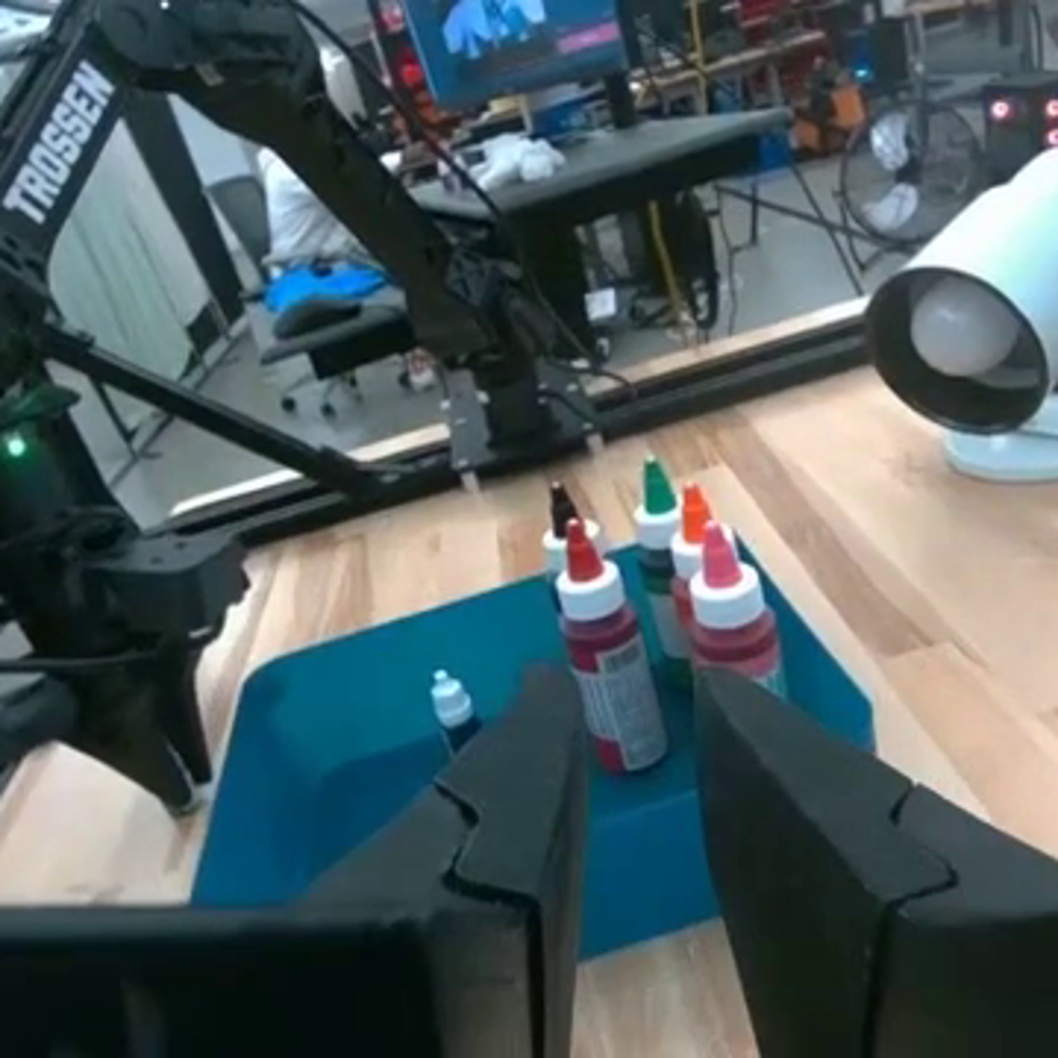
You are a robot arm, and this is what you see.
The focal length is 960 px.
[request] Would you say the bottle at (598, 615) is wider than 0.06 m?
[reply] no
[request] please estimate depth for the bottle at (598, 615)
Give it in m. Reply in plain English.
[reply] The bottle at (598, 615) appears at a camera distance of 0.398 m.
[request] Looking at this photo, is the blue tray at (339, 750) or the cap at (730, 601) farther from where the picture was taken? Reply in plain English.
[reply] Of the blue tray at (339, 750) and the cap at (730, 601), the more remote from the camera is the blue tray.
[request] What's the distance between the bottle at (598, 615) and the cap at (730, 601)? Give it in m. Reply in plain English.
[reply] The Euclidean distance from the bottle at (598, 615) to the cap at (730, 601) measures 0.059 m.
